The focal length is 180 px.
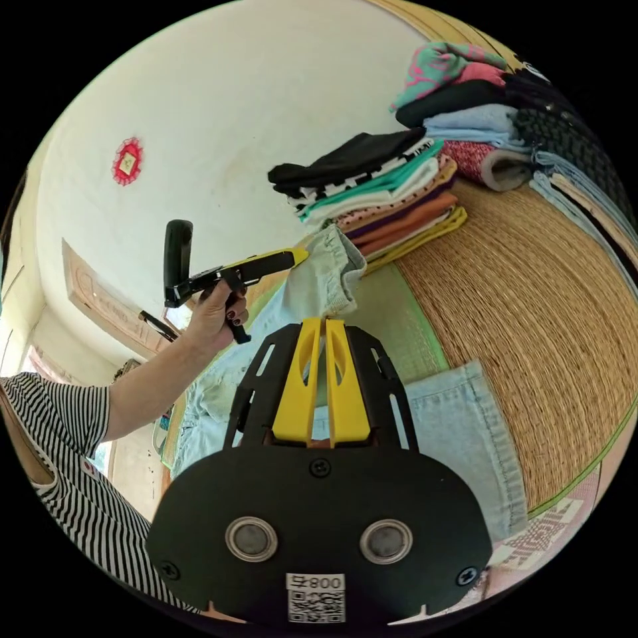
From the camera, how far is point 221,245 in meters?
0.846

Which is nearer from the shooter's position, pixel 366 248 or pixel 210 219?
pixel 366 248

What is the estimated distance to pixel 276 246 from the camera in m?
0.872

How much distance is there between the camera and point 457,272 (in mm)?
258

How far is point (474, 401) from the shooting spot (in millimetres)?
153

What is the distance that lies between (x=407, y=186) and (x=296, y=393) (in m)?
0.365

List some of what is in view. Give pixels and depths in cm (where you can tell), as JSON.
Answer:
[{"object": "coarse woven straw mat", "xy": [531, 292]}, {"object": "light blue jeans", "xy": [458, 425], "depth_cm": 15.2}]

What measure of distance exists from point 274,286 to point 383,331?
573mm

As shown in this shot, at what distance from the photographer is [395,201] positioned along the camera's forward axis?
275mm

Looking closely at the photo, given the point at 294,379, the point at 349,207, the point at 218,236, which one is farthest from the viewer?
the point at 218,236

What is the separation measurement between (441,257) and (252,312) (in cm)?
69.1

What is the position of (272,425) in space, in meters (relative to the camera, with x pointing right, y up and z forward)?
(-0.018, -0.037, 0.061)

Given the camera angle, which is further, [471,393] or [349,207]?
[349,207]

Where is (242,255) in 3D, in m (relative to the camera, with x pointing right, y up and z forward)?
(-0.418, 0.360, 0.895)

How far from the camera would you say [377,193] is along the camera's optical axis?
0.275m

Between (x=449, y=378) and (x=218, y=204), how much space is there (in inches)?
40.40

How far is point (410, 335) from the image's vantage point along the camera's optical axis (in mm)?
264

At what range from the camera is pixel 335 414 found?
65mm
